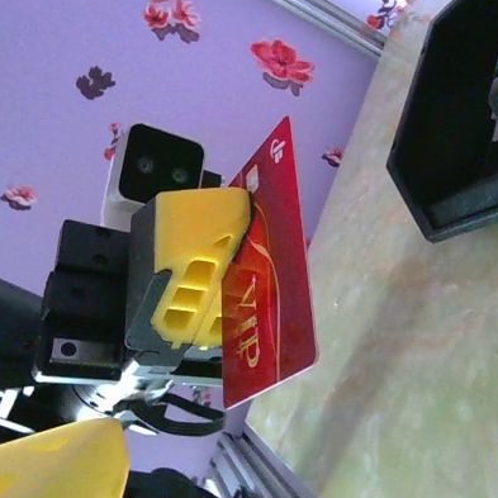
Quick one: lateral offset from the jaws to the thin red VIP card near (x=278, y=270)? left: 10 mm
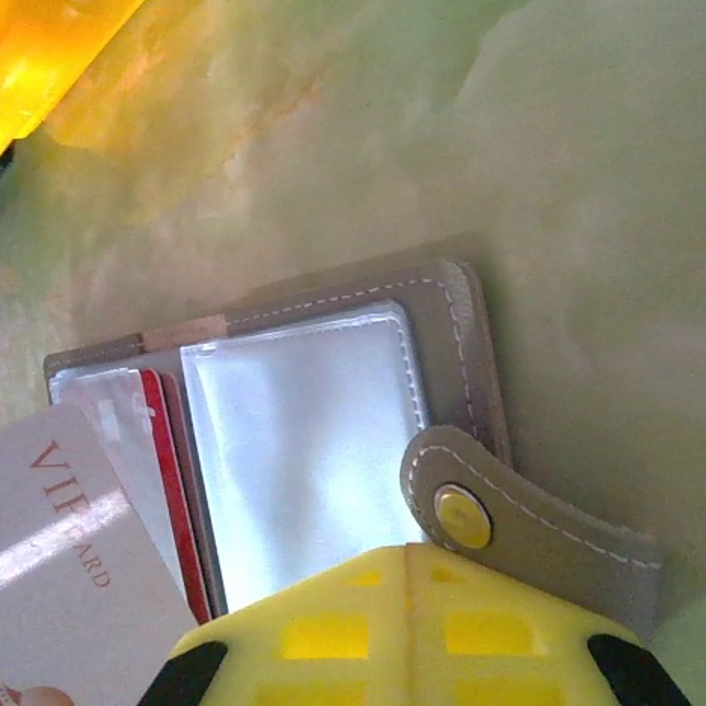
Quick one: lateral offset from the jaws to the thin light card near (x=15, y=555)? left: 84 mm
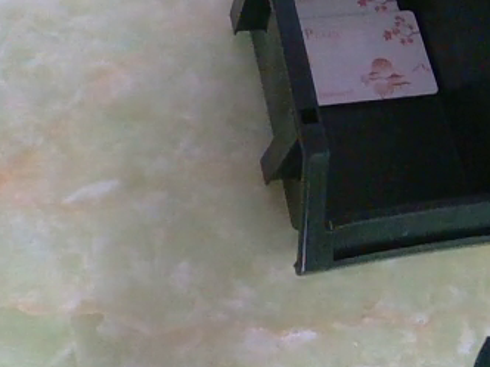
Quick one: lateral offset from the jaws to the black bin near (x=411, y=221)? right: 96 mm
